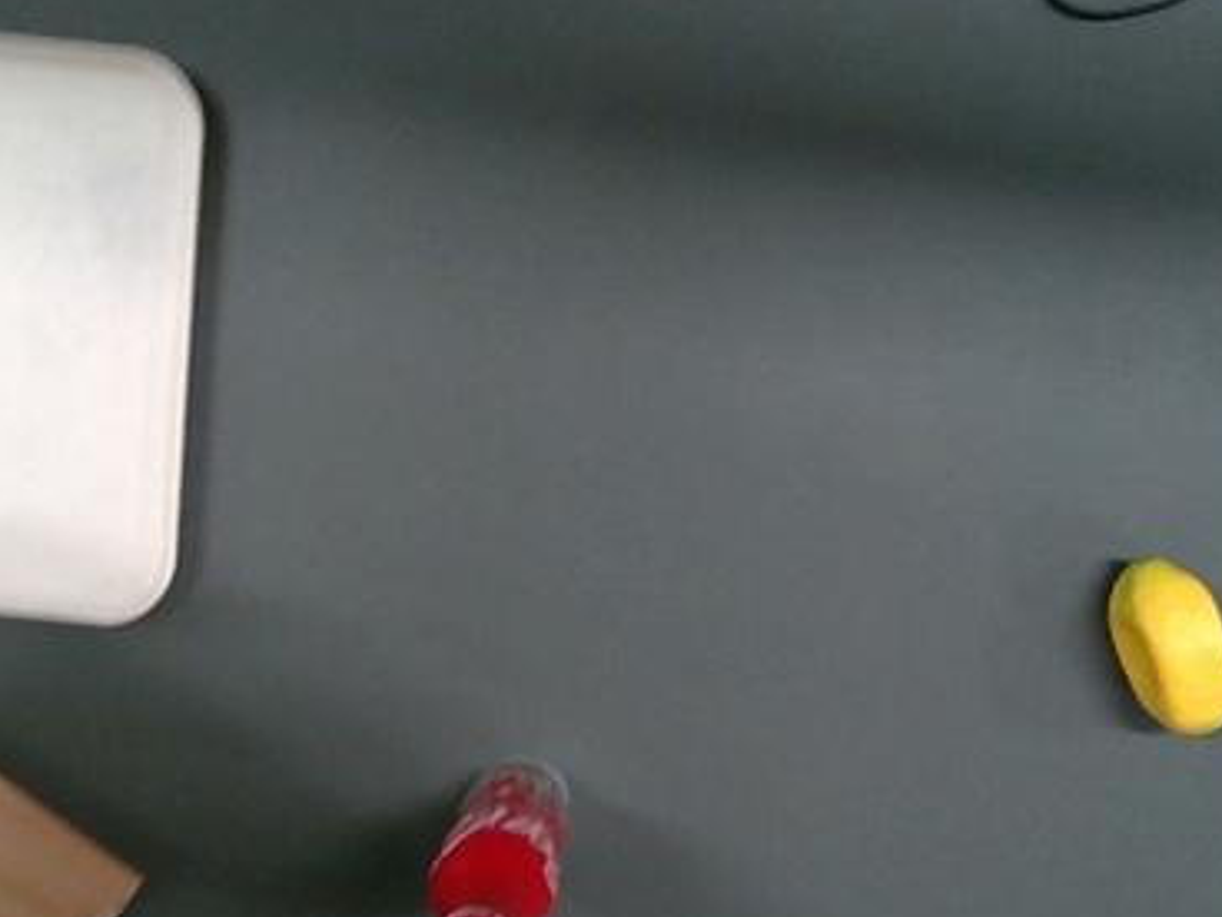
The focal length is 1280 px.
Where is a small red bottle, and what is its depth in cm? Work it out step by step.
Location: (499, 868)
Endpoints: (442, 855), (549, 908)
Size in the image = sqrt((549 - 442)^2 + (908 - 855)^2) = 119 px
Actual size: about 4.9 cm
Depth = focal length * actual size / size in the image = 1280 * 4.9 / 119 = 52.7 cm
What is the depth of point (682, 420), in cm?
62.3
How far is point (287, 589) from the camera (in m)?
0.63
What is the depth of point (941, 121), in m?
0.61
